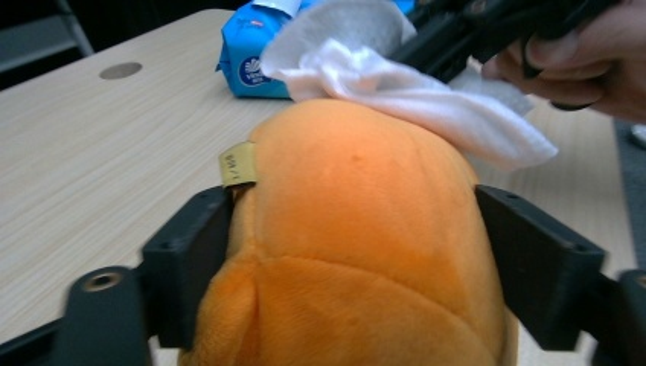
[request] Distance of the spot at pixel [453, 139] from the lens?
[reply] about 0.112 meters
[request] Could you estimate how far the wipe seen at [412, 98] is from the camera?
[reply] about 0.113 meters
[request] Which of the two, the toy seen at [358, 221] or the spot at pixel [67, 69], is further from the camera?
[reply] the spot at pixel [67, 69]
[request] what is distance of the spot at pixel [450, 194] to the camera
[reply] about 0.084 meters
